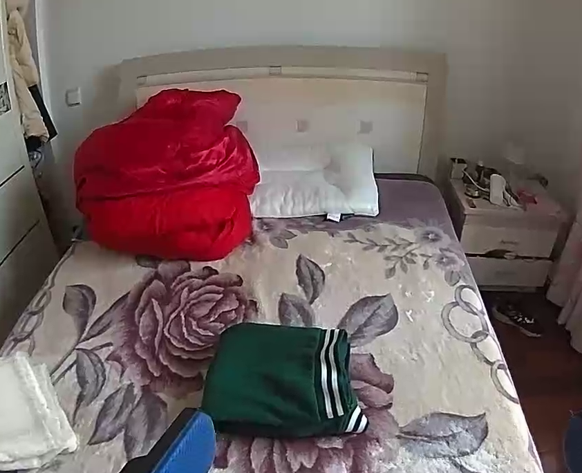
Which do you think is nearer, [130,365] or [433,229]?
[130,365]

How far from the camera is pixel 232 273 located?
1.577 metres

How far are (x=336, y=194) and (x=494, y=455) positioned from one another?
4.098ft

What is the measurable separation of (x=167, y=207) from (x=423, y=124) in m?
1.124

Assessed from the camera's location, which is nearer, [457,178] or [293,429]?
[293,429]

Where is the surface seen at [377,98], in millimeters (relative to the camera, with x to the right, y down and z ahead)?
(346, -597, 1726)

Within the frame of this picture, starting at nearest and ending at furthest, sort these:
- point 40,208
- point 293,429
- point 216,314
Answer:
point 293,429 → point 216,314 → point 40,208

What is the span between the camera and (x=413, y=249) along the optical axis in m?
1.659

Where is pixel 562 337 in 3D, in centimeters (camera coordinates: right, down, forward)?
(138.1, 49.9, 180.8)

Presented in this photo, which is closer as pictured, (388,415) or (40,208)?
(388,415)

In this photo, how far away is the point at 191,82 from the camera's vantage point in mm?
1743

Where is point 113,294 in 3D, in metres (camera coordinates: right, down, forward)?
(-0.688, 0.198, 1.515)

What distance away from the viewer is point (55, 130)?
6.240ft

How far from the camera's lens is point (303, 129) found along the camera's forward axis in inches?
71.79

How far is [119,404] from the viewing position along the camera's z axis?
1104 millimetres

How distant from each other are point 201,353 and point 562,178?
1.890 m

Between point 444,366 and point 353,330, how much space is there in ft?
1.024

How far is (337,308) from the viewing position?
55.89 inches

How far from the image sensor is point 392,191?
80.93 inches

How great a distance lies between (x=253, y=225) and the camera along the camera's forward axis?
1.821 m

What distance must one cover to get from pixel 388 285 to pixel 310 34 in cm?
107.4

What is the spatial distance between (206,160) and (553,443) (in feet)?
5.962

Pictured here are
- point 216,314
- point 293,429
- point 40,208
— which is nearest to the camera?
point 293,429
